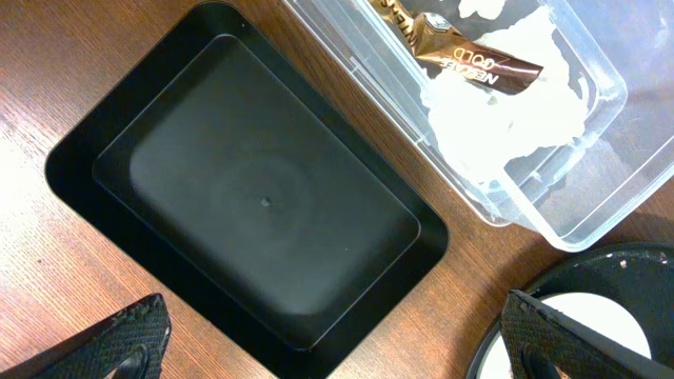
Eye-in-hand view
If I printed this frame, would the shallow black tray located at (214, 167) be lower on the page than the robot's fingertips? no
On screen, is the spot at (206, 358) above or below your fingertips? below
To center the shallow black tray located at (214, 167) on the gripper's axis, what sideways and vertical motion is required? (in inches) left 4.1; down 1.5
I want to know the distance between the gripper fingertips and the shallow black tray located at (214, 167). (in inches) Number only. 9.0
